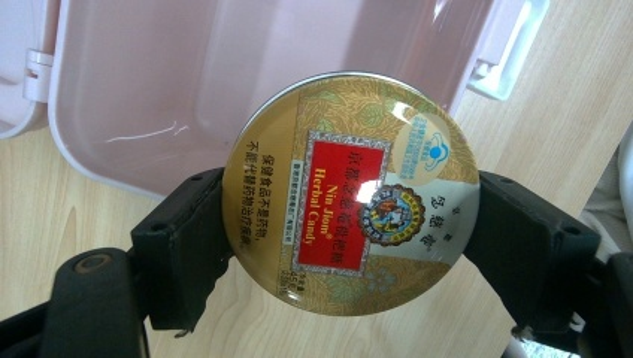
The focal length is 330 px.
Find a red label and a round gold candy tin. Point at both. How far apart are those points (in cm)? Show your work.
Red label: at (345, 166), depth: about 8.2 cm
Round gold candy tin: at (350, 197), depth: about 8.5 cm
Gap in the image plane: about 0.8 cm
Depth gap = 8.5 - 8.2 = 0.3 cm
Distance = sqrt(gap in the image plane^2 + depth gap^2) = sqrt(0.8^2 + 0.3^2) = 0.9 cm
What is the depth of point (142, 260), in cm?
6.6
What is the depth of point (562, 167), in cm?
25.1
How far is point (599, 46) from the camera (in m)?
0.23
